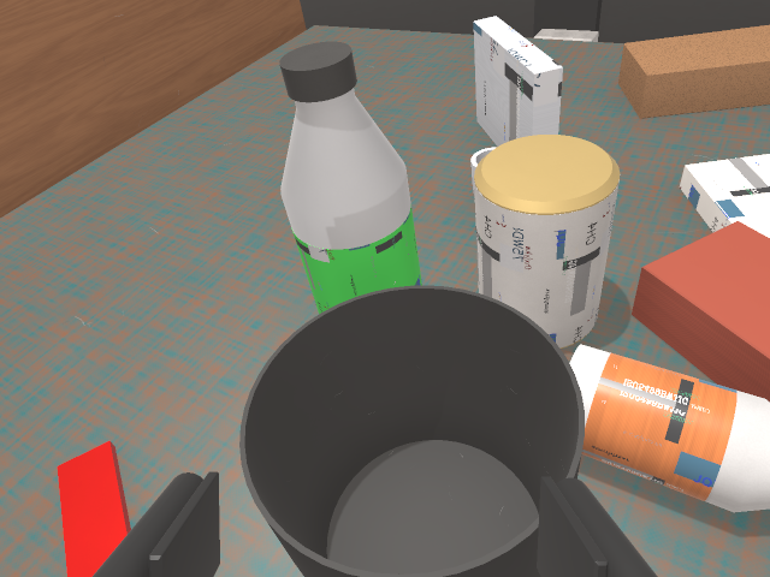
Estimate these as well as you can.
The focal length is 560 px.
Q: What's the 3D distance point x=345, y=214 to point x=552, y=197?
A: ~0.103m
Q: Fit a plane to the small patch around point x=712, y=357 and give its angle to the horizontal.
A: ~90°
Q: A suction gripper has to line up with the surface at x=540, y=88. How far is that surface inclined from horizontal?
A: ~90°
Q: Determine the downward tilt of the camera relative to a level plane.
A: ~42°
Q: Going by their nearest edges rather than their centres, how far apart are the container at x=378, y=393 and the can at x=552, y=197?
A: ~0.067m
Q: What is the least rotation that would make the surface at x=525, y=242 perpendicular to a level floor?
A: ~0°
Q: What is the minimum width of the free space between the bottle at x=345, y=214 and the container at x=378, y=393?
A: ~0.030m
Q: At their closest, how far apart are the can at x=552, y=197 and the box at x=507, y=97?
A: ~0.108m
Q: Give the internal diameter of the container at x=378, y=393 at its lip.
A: ~0.114m
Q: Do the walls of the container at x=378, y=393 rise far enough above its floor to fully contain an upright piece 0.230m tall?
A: no
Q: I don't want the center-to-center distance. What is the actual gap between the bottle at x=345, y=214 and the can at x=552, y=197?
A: ~0.037m
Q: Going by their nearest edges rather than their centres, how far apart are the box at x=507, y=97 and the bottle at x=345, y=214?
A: ~0.180m
